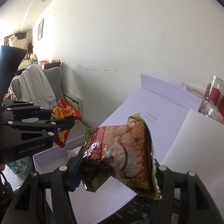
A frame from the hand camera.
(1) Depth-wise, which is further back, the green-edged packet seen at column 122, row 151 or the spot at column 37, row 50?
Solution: spot at column 37, row 50
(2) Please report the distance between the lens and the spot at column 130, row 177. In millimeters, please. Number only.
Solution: 59
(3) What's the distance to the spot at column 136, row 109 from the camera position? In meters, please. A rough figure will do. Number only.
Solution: 0.33
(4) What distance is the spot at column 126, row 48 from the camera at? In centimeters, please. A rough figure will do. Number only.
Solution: 44
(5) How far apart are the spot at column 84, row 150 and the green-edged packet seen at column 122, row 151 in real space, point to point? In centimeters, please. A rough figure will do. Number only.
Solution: 3
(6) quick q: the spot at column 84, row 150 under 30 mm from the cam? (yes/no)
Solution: no
